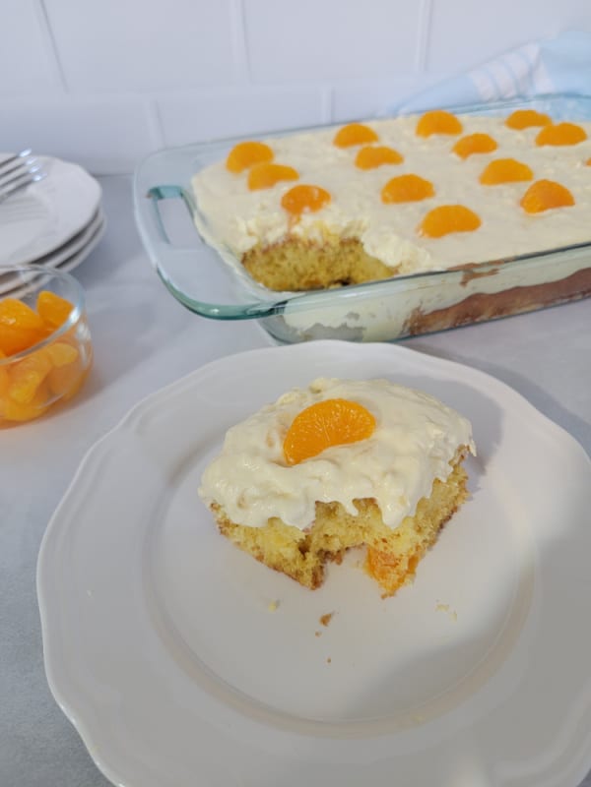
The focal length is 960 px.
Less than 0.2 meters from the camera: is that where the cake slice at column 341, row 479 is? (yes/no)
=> no
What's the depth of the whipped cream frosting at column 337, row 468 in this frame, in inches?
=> 13.3 inches
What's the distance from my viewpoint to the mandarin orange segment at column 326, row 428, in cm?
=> 34.8 centimeters
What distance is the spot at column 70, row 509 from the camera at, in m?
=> 0.357 meters
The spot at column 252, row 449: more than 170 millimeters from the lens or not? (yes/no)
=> yes
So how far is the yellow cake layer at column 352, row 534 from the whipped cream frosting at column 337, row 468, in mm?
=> 32 millimeters
